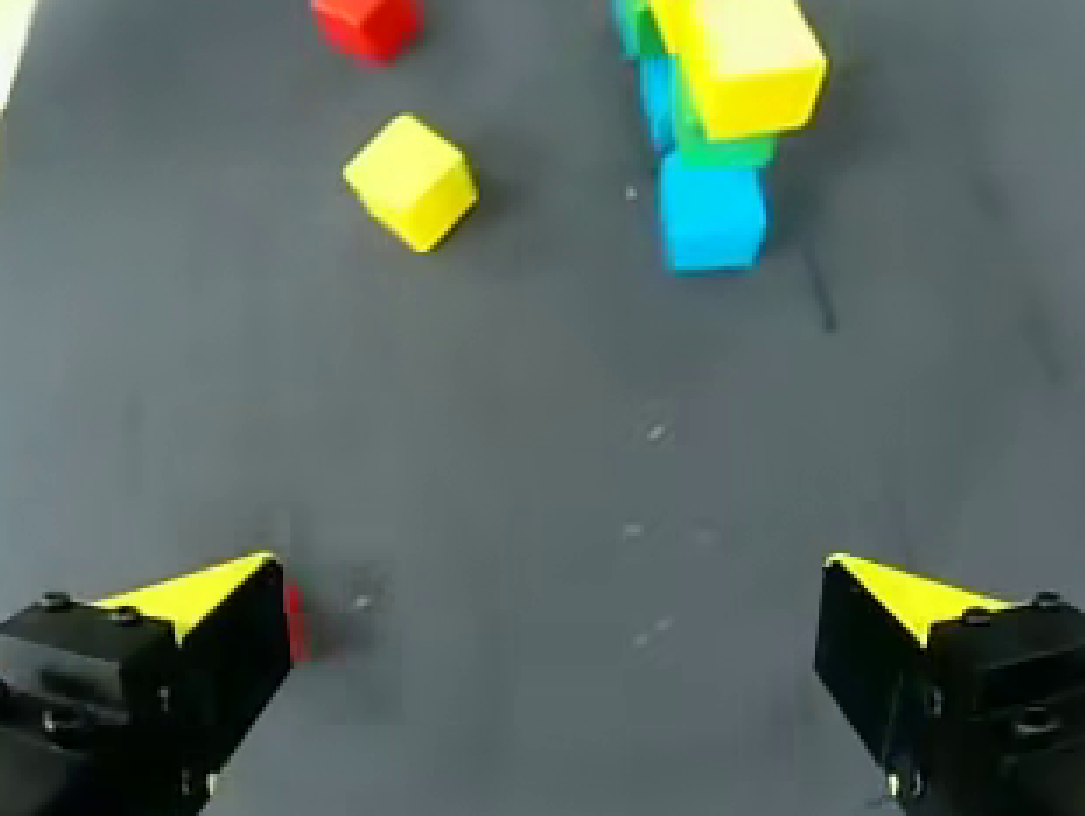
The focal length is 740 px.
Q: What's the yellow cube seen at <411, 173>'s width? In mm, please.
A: roughly 41 mm
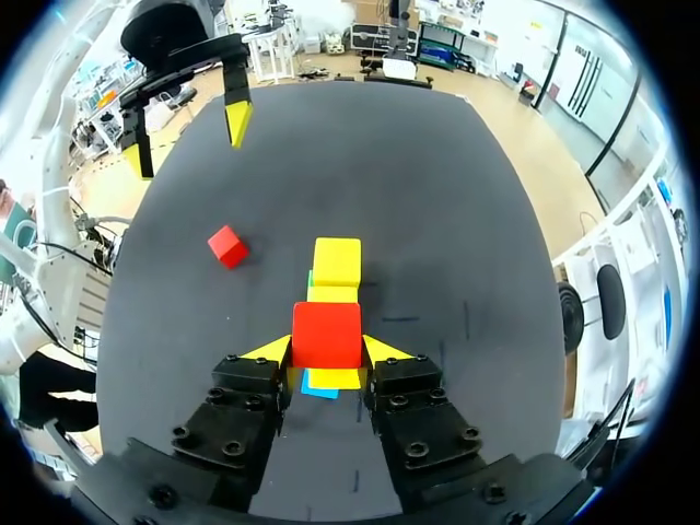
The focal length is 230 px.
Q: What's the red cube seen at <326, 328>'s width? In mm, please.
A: roughly 31 mm
